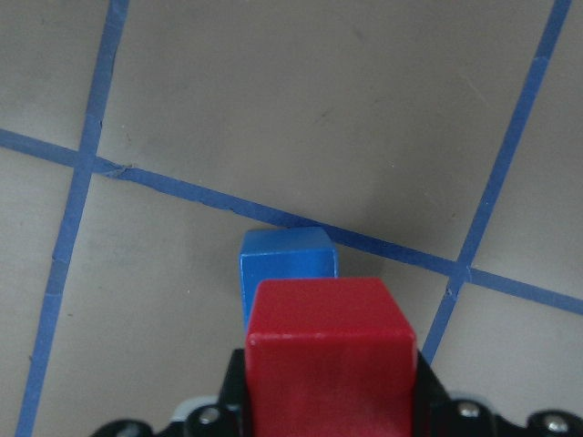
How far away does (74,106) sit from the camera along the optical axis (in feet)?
0.77

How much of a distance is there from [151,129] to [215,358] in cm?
14.7

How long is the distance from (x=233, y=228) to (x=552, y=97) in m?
0.21

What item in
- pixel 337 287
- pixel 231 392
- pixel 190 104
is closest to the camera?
pixel 231 392

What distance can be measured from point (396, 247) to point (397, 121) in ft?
0.25

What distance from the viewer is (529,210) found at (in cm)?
26.5

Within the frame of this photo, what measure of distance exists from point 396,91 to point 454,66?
0.120ft

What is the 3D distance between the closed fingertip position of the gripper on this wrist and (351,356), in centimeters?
3.8

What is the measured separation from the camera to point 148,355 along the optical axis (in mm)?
267

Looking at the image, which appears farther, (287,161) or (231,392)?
(287,161)

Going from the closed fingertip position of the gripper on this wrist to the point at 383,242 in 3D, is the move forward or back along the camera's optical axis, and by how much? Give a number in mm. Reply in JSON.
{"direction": "forward", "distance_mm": 102}

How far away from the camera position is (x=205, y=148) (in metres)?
0.24

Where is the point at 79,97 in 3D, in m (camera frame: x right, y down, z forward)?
(-0.122, -0.066, 0.235)

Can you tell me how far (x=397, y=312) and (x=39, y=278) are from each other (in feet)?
0.72

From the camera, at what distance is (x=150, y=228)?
25.1cm

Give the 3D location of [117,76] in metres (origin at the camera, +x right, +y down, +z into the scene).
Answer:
(-0.100, -0.077, 0.234)

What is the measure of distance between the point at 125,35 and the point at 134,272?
0.14m

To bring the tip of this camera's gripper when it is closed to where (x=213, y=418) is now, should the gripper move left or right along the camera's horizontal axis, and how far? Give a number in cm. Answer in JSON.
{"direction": "left", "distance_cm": 3.2}

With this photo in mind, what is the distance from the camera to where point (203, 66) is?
0.775 feet

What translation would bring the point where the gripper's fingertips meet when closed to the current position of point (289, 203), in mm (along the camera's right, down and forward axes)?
(-15, -67, 94)

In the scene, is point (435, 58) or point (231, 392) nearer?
point (231, 392)

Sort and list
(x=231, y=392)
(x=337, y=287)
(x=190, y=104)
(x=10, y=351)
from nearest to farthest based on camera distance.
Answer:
(x=231, y=392), (x=337, y=287), (x=190, y=104), (x=10, y=351)

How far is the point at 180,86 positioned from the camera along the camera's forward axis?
23.8 cm

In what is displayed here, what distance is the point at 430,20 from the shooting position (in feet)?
0.79

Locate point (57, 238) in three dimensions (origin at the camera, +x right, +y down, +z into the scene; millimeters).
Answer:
(-142, 14, 249)

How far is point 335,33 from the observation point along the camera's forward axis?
23.8cm
